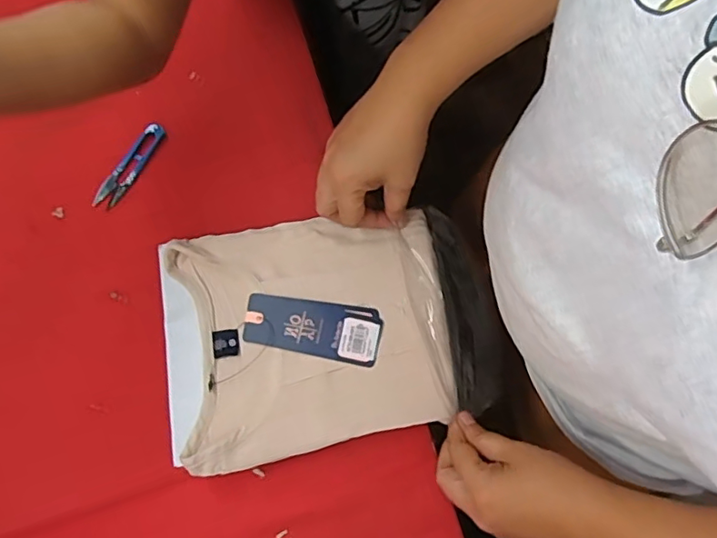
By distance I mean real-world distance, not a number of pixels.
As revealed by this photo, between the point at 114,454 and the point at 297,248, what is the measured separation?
0.253 metres

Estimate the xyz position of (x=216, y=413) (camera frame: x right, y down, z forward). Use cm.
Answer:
(-12.3, 12.6, 48.4)

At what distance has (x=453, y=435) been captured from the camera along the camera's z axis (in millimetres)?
474

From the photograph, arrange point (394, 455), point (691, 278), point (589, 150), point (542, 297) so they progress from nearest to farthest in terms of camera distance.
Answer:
point (691, 278)
point (589, 150)
point (542, 297)
point (394, 455)

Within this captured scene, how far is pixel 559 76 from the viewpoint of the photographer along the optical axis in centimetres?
26.6

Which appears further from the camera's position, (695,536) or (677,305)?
(695,536)

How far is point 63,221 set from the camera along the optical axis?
22.41 inches

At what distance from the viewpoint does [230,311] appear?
1.693 ft

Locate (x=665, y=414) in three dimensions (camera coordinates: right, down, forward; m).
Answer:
(0.135, 0.064, 0.240)

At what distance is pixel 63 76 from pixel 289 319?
0.261 meters

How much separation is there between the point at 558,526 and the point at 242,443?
261mm

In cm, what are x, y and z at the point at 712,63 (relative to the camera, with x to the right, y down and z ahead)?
(12.2, -7.1, 18.9)

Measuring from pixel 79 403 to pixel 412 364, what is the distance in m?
0.315

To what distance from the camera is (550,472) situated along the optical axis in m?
0.419

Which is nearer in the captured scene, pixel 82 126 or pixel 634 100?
pixel 634 100

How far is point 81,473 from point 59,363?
106mm

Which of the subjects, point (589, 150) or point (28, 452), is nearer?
point (589, 150)

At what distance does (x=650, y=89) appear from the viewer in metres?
0.214

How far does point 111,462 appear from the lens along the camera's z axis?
0.512m

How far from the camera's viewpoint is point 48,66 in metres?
0.412

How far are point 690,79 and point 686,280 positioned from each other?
0.253ft

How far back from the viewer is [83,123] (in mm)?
564

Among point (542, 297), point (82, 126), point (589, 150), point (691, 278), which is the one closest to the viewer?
point (691, 278)
